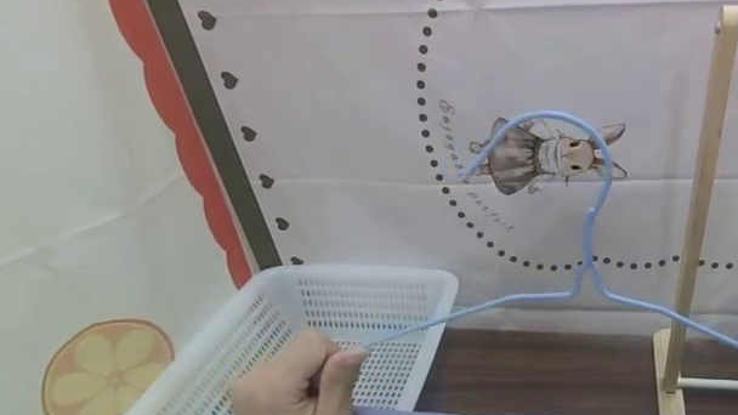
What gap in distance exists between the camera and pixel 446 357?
2.435 ft

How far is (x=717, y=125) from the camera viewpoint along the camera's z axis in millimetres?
415

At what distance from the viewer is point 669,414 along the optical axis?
0.562m

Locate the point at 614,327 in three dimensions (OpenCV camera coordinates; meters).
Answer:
(0.299, 0.162, 0.686)

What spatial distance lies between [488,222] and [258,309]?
1.036ft

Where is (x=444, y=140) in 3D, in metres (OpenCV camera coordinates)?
(0.082, -0.082, 0.669)

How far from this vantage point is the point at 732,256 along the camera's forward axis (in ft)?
2.079

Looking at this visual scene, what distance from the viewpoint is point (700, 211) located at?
457mm

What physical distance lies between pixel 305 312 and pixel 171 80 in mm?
331

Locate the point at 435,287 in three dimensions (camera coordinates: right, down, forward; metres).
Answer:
(0.078, 0.108, 0.742)

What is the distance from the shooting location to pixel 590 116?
60.5 centimetres

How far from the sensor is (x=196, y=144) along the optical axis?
73.8 cm

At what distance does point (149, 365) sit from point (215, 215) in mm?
200

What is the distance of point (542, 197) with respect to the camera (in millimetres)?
670

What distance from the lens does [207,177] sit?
2.481 feet
